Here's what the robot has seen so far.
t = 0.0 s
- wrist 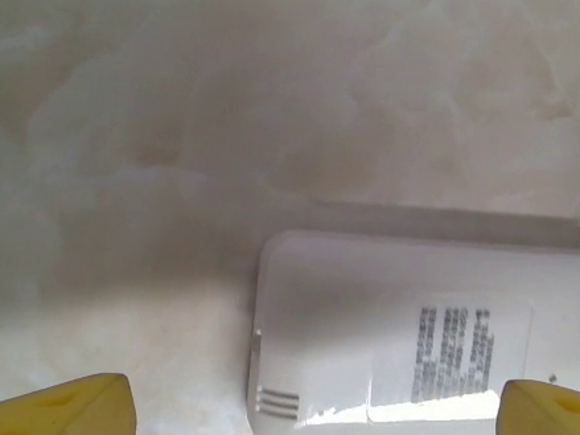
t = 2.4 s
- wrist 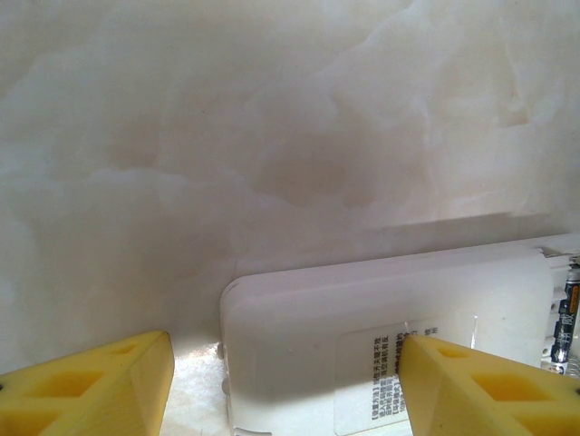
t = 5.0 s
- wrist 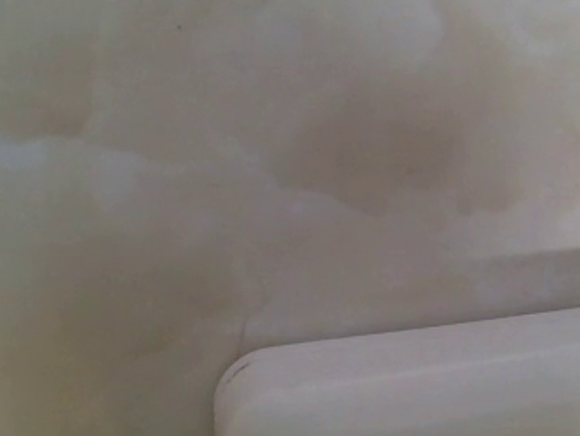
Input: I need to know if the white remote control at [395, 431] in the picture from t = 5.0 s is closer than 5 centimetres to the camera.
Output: nope
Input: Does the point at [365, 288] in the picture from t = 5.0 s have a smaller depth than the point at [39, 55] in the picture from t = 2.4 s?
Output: nope
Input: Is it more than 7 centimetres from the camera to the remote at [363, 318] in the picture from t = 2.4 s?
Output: yep
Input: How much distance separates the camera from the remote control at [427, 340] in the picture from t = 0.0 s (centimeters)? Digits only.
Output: 12.4
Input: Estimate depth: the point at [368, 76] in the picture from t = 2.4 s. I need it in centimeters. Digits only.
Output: 9.3
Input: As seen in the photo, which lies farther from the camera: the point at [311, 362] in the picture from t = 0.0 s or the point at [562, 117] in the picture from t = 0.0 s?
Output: point at [562, 117] in the picture from t = 0.0 s
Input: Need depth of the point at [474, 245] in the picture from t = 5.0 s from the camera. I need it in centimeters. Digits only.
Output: 9.9
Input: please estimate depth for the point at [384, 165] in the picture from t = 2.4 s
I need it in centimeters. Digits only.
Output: 10.0
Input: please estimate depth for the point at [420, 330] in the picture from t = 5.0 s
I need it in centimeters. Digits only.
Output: 9.9
